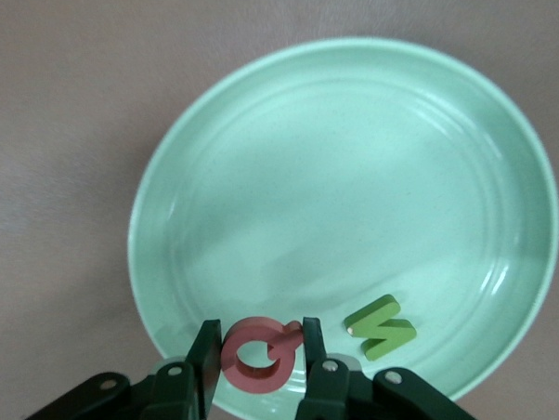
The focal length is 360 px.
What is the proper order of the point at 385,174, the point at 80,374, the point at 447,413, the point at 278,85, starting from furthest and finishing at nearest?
the point at 80,374 → the point at 385,174 → the point at 278,85 → the point at 447,413

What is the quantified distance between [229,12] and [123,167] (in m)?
0.09

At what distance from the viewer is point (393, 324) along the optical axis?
0.639 feet

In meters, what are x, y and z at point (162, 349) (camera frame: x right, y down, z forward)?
(-0.056, 0.067, 0.174)

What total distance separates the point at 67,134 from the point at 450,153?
0.18 m

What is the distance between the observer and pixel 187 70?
0.16m

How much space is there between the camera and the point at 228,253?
18.5 centimetres

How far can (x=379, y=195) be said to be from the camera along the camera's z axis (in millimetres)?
178

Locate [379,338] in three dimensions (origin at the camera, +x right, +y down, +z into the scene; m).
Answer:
(0.055, 0.071, 0.197)

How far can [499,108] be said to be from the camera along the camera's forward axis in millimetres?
145

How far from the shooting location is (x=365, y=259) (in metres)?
0.19

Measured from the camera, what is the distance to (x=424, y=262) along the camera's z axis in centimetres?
18.8

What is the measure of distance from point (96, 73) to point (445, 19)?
15.8 centimetres

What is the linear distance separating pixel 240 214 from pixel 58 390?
0.507 ft

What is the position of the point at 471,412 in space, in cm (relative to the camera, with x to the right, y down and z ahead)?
(12.1, 12.7, 22.3)

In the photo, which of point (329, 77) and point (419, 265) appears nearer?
point (329, 77)

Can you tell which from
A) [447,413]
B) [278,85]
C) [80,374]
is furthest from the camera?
[80,374]

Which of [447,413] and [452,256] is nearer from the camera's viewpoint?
[447,413]

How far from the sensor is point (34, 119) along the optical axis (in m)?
0.17

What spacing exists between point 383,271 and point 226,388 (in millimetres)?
103

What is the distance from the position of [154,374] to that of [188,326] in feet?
0.21

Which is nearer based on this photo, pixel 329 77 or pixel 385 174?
pixel 329 77

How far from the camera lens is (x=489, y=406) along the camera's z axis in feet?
0.73
